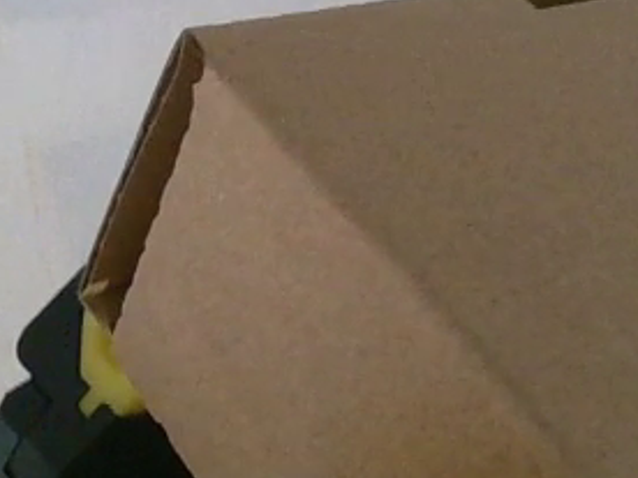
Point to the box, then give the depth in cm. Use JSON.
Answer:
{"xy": [629, 312], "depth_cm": 8.2}

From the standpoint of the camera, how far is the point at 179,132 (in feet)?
0.318

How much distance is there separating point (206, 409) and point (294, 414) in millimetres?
18

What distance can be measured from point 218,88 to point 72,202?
407 millimetres

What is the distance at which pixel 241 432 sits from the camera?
4.08 inches

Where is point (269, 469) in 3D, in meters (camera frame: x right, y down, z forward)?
(-0.006, 0.026, 0.101)

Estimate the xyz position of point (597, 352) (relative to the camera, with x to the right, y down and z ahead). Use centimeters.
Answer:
(2.3, 1.0, 7.7)

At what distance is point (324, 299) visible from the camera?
3.39 inches

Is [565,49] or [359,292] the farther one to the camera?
[565,49]

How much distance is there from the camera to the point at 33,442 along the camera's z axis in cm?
15.4

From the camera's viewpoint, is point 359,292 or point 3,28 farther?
point 3,28

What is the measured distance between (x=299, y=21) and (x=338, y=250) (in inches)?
1.20

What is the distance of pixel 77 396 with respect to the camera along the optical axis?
152mm

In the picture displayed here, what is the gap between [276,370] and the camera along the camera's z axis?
0.312 ft

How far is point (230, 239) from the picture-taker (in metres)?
0.095

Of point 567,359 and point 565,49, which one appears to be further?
point 565,49

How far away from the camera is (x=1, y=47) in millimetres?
495

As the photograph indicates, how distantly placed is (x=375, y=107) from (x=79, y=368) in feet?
0.277
